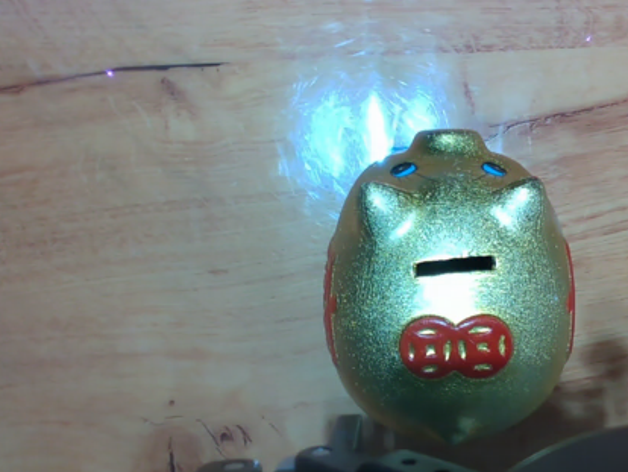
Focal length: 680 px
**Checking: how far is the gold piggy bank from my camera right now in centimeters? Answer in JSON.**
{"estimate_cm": 30.8}

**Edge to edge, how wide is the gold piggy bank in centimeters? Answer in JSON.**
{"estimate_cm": 12.1}

